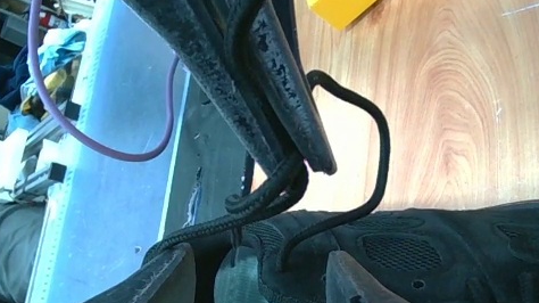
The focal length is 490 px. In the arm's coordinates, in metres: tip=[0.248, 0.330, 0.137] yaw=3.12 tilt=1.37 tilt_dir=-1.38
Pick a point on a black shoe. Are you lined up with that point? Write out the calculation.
Black shoe: pixel (498, 268)
Where the gripper would land if lowered vertically: (313, 270)
Error right in the picture ≈ 0.050 m
Error up in the picture ≈ -0.005 m
Picture right, in the arm's axes = (cos(yaw), sin(yaw)) = (cos(3.12), sin(3.12)) = (-1.000, 0.022)
Picture up, in the arm's axes = (-sin(yaw), cos(yaw)) = (-0.022, -1.000)
Move = error right · picture right + error up · picture up = 0.050 · (-1.000, 0.022) + (-0.005) · (-0.022, -1.000) = (-0.050, 0.006) m
New position = tip + move = (0.248, 0.330) + (-0.050, 0.006) = (0.198, 0.336) m
Distance to move = √((-0.050)² + 0.006²) = 0.050 m
Lined up (within 0.02 m)? 0.050 ≥ 0.02, so no
